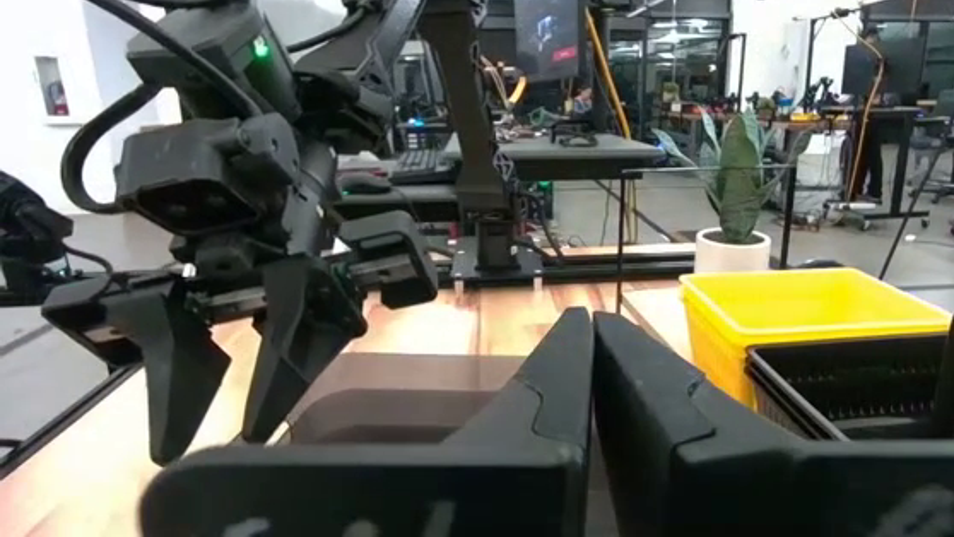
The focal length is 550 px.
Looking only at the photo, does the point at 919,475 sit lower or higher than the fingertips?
The point at 919,475 is lower in the photo.
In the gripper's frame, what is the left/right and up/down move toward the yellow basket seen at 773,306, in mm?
Move 182 mm to the right and 168 mm down.
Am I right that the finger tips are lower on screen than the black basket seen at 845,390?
No.
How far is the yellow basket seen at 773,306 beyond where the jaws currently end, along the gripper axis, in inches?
Roughly 12.6 in.
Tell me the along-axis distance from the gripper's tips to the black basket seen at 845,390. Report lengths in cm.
Close to 19.9 cm.
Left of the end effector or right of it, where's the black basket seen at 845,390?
Easy: right.
